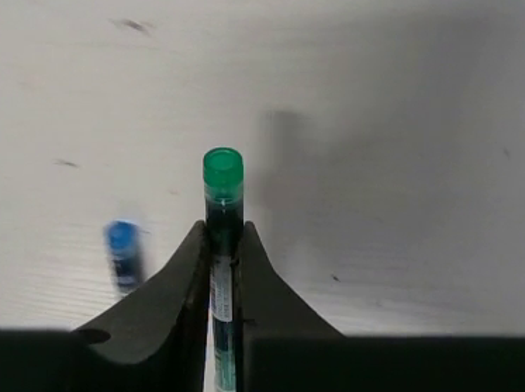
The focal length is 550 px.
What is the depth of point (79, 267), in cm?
22.1
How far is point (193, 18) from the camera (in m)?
0.14
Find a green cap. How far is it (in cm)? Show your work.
Location: (223, 163)
Endpoints: (223, 148), (223, 201)
Size in pixels = 201 − 148 = 53 px
Real size ≈ 1.2 cm
Distance from the camera = focal length × real size ÷ size in pixels = 550 × 1.2 ÷ 53 = 12.5 cm
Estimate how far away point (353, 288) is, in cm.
18.6
